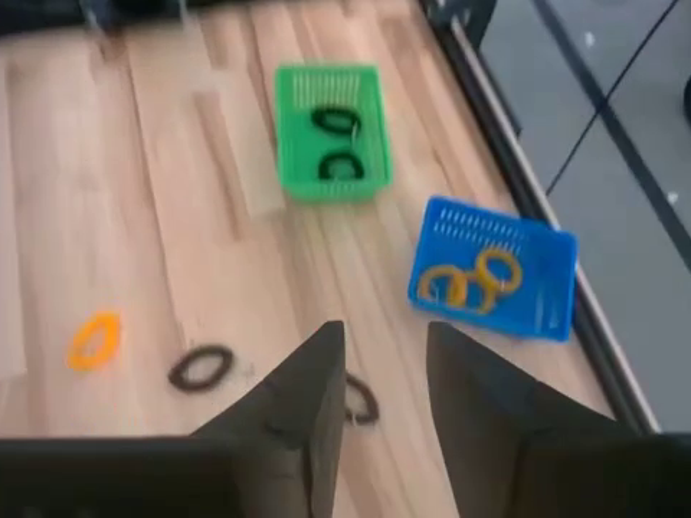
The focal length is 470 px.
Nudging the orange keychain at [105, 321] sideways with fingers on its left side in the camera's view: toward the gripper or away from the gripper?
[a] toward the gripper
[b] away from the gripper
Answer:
a
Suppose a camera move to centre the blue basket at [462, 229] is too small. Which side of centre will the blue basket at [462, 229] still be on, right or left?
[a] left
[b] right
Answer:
b
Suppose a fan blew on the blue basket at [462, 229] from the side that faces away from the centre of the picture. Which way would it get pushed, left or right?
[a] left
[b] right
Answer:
a
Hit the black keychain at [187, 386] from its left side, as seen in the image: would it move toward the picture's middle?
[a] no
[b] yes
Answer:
b
